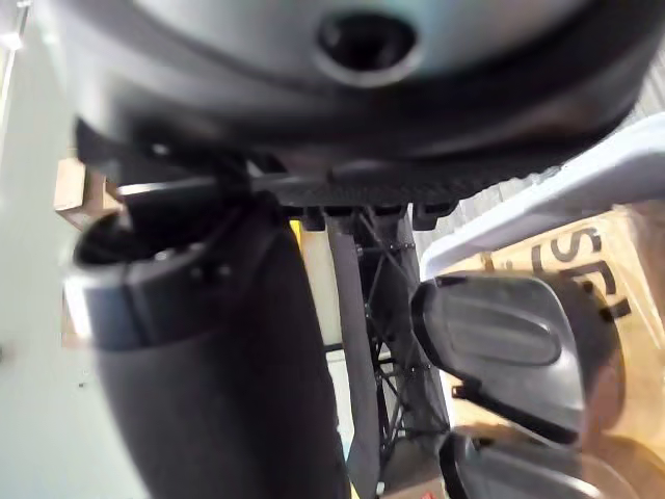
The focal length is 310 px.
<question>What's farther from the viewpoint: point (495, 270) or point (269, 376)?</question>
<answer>point (495, 270)</answer>
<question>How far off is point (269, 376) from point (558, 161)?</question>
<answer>about 0.070 meters</answer>
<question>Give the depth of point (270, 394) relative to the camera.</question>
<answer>about 0.061 meters</answer>
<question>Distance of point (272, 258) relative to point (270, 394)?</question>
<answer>about 0.027 meters</answer>
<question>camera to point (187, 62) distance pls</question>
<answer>about 0.044 meters</answer>
